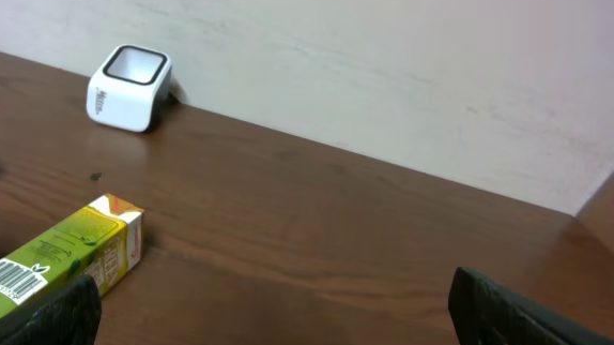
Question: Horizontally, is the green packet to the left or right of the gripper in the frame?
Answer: Left

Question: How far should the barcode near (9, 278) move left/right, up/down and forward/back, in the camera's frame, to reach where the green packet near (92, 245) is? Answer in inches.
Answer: 1.2 inches to the right; 0.4 inches up; 1.4 inches forward

